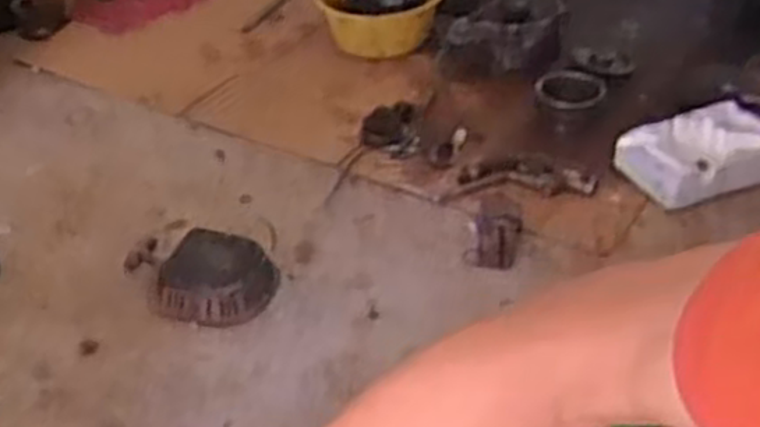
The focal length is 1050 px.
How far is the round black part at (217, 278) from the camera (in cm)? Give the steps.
Endpoints: (155, 277), (280, 277)
Actual span ≈ 17.4 cm
Span in pixels = 280 - 155 = 125 px
Depth = focal length × actual span / span in pixels = 1050 × 17.4 / 125 = 146.2 cm
